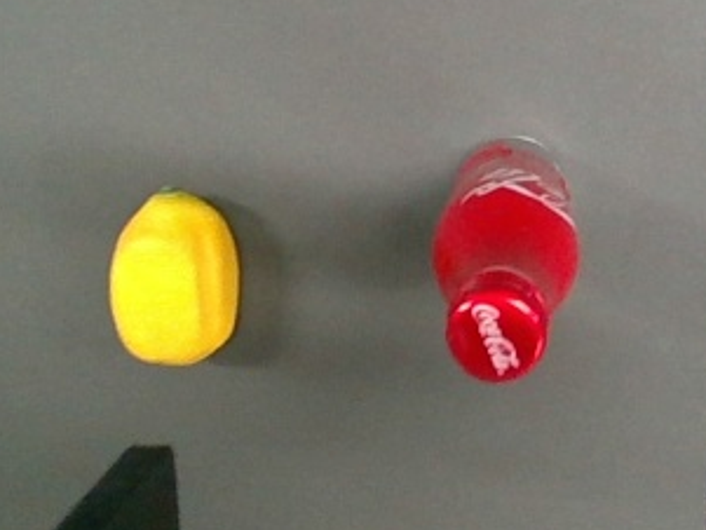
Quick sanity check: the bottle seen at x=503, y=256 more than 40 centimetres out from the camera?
no

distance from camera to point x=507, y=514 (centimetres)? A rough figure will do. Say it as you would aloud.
forty-five centimetres

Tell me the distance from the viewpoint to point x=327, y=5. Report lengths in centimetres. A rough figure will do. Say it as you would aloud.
forty centimetres

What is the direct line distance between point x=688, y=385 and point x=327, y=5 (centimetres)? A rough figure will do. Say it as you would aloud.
twenty-four centimetres

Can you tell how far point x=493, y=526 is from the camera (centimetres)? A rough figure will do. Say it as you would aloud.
forty-six centimetres

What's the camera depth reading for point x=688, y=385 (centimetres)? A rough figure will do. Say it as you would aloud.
forty-two centimetres

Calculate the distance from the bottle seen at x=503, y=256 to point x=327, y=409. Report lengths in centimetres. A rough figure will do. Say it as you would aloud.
twenty-two centimetres

